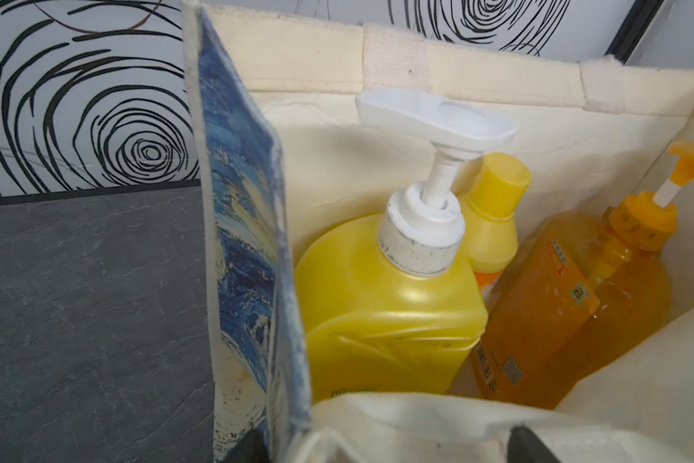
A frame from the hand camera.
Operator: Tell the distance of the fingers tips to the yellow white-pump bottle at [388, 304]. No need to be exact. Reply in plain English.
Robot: It's 0.07 meters.
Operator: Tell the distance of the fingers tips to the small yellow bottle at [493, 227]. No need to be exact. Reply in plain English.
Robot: It's 0.15 meters.
